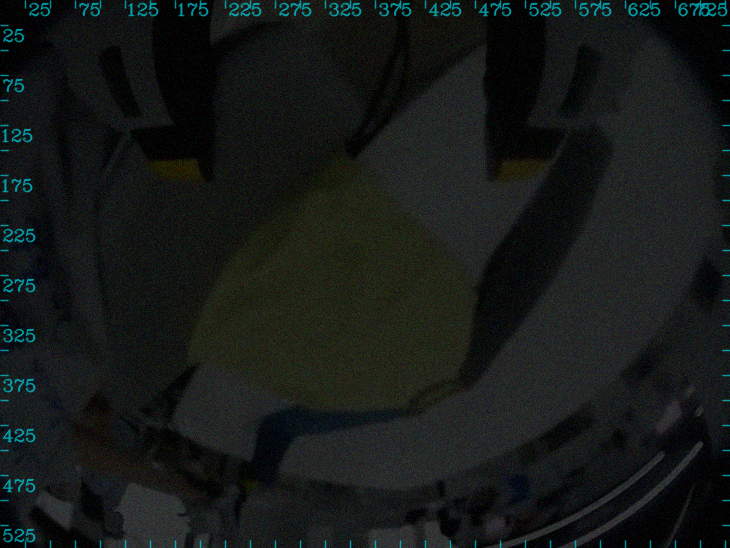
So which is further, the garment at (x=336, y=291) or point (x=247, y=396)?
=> Point (x=247, y=396)
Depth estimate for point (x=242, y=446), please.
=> 57.0 centimetres
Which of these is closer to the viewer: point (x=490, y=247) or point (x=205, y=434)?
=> Point (x=490, y=247)
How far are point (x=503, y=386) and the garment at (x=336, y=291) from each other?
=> 41.7 centimetres
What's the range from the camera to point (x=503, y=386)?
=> 44.8 centimetres
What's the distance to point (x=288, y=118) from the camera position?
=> 18.7 centimetres
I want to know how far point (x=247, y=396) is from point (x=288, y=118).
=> 45.1 centimetres
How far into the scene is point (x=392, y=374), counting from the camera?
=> 38.0 centimetres
